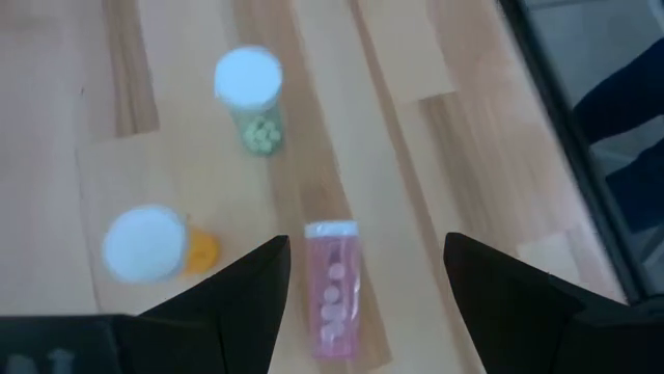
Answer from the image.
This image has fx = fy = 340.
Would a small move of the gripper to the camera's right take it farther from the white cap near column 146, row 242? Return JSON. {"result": "yes"}
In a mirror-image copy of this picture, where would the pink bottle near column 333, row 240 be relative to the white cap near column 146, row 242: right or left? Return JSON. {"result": "left"}
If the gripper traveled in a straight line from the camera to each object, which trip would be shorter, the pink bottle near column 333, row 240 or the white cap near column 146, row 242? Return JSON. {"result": "the white cap"}
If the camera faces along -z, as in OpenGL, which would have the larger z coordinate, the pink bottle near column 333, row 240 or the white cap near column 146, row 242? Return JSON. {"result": "the white cap"}
